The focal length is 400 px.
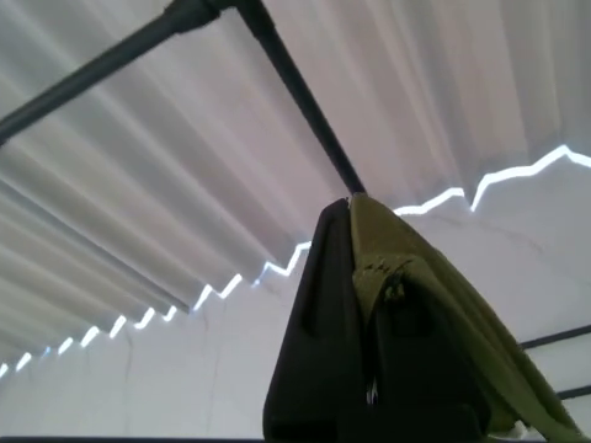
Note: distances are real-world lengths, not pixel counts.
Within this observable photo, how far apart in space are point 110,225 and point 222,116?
2.199 ft

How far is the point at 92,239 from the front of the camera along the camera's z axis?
1.576 meters

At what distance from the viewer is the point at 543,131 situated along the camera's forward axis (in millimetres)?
1303

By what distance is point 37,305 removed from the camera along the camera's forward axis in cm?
190.4

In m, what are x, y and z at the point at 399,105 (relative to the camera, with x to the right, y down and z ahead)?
(0.326, -0.362, 1.226)

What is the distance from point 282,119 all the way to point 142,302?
1.181m

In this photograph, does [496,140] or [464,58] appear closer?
[464,58]

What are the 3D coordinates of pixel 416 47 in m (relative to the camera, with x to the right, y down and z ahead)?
(0.339, -0.484, 1.089)

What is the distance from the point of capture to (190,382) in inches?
64.69

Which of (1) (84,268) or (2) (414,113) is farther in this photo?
(1) (84,268)

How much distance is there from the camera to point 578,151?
131.5cm

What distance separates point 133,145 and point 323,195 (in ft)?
2.170

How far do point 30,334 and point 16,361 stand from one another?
1.251ft

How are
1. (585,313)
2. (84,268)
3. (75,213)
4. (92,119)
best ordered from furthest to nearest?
(84,268) > (75,213) > (92,119) > (585,313)

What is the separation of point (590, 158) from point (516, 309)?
60.9cm

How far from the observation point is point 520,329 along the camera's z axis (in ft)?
3.644

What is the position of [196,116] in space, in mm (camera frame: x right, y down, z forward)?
(-299, -321, 1237)

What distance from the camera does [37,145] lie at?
128.4cm

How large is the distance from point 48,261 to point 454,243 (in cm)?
160.6

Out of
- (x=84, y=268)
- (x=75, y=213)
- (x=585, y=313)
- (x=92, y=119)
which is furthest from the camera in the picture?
(x=84, y=268)

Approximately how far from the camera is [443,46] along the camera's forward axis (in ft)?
3.613

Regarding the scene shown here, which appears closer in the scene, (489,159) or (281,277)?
(489,159)

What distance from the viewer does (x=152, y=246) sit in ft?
5.400
